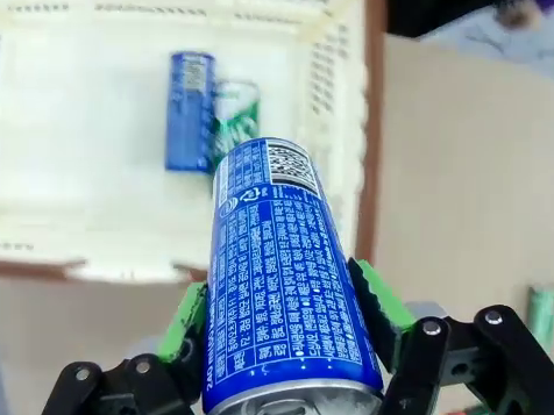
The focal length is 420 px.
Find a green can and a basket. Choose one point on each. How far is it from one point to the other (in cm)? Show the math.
Green can: at (235, 97), depth ≈ 45.2 cm
Basket: at (34, 174), depth ≈ 45.8 cm
Offset in the image plane ≈ 25.6 cm
Depth offset = 45.8 - 45.2 = 0.6 cm
Distance = sqrt(offset in the image plane^2 + depth offset^2) = sqrt(25.6^2 + 0.6^2) = 25.6 cm
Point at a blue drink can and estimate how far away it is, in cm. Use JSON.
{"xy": [290, 366], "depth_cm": 8.9}
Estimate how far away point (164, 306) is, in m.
0.504
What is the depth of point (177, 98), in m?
0.441
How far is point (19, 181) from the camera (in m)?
0.454
